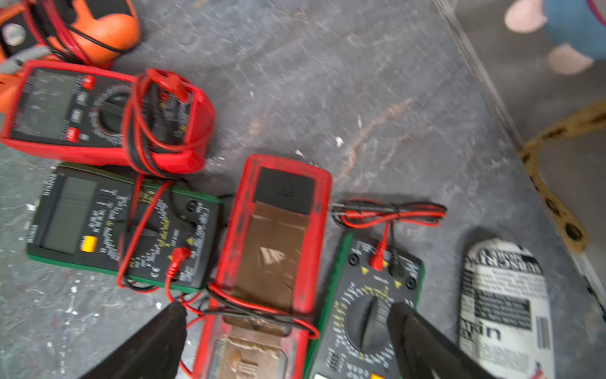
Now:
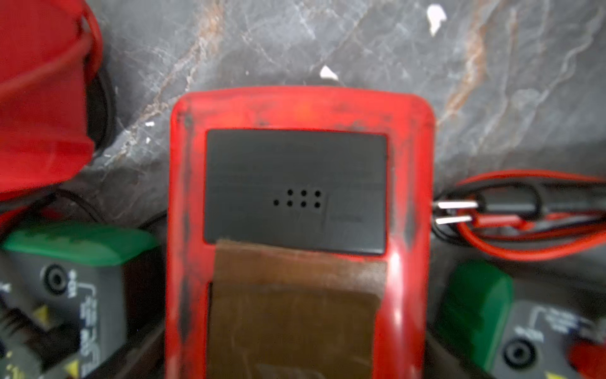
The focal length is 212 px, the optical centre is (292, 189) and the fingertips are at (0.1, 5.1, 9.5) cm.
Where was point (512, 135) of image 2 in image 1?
[365, 187]
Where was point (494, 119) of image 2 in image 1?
[358, 180]
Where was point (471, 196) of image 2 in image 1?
[343, 203]
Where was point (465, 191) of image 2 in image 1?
[342, 202]
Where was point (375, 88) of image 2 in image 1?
[315, 163]
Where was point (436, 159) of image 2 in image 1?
[334, 190]
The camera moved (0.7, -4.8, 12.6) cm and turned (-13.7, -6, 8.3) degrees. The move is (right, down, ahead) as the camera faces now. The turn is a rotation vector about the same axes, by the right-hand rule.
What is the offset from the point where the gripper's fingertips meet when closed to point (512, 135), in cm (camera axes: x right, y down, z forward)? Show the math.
Same point in image 1: (365, 187)
Lens distortion: small
Corrected for the turn = (365, 187) rotated by (13.7, 6, -8.3) degrees = (389, 121)
Parallax in x = 389 - 512 = -123 px
Pixels from centre = 389 - 292 = 97 px
Depth = (focal length * move right - pixels from centre * move ahead) / parallax = (212 * 0.7 - 97 * 12.6) / (-123) = (148.4 - 1222.2) / (-123) = -1073.8 / (-123) = 8.7 cm
Right of the camera = (x - centre x) * depth / focal length = (512 - 292) * 8.7 / 212 = 9.0 cm
Down from the camera = (y - centre y) * depth / focal length = (135 - 189) * 8.7 / 212 = -2.2 cm
Offset = (right, down, depth) - fingertips = (9.0, -2.2, 8.7) - (0.1, 5.1, 9.5) = (8.9, -7.3, -0.8) cm
Between the fingers? no
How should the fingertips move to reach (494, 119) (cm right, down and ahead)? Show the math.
Same point in image 1: (358, 180)
Lens distortion: small
Corrected for the turn = (358, 180) rotated by (13.7, 6, -8.3) degrees = (381, 114)
Parallax in x = 381 - 494 = -113 px
Pixels from centre = 381 - 292 = 89 px
Depth = (focal length * move right - pixels from centre * move ahead) / parallax = (212 * 0.7 - 89 * 12.6) / (-113) = (148.4 - 1121.4) / (-113) = -973 / (-113) = 8.6 cm
Right of the camera = (x - centre x) * depth / focal length = (494 - 292) * 8.6 / 212 = 8.2 cm
Down from the camera = (y - centre y) * depth / focal length = (119 - 189) * 8.6 / 212 = -2.8 cm
Offset = (right, down, depth) - fingertips = (8.2, -2.8, 8.6) - (0.1, 5.1, 9.5) = (8.1, -7.9, -0.9) cm
Between the fingers? no
